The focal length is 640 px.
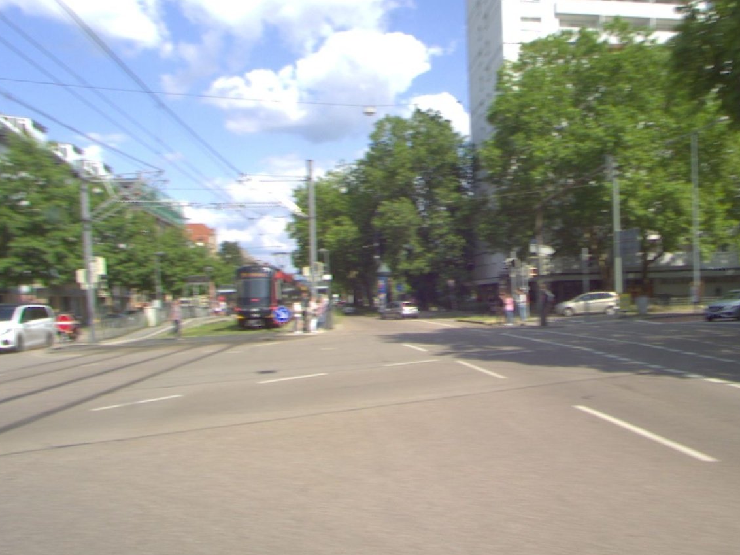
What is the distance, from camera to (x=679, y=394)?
361 inches

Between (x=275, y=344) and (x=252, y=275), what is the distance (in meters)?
13.5

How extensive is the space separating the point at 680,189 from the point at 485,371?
31.8m

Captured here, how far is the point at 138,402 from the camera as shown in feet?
33.8

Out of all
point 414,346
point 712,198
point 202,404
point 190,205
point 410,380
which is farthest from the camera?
point 712,198

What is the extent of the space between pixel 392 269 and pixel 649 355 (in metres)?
55.7

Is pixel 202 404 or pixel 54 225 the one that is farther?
pixel 54 225

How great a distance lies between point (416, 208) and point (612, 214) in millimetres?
36198

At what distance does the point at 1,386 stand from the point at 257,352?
7195mm

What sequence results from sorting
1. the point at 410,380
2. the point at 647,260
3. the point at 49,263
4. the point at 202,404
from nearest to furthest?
the point at 202,404 < the point at 410,380 < the point at 49,263 < the point at 647,260

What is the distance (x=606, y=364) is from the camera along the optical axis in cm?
1323

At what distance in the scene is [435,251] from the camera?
75203mm

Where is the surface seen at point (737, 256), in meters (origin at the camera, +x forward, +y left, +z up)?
(64.59, -39.30, 2.23)

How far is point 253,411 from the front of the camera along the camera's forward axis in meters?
9.04

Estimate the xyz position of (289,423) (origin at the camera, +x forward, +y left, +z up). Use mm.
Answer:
(7936, 964, -1722)

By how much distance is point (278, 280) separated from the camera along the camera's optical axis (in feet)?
120

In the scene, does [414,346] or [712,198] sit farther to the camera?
[712,198]

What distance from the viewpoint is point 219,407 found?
9.47 m

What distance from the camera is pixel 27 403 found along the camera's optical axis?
1069 cm

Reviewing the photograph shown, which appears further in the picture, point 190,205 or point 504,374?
point 190,205

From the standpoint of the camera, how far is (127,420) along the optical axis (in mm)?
8720

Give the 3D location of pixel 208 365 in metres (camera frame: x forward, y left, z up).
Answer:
(16.10, 3.86, -2.06)

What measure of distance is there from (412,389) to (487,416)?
2.65m
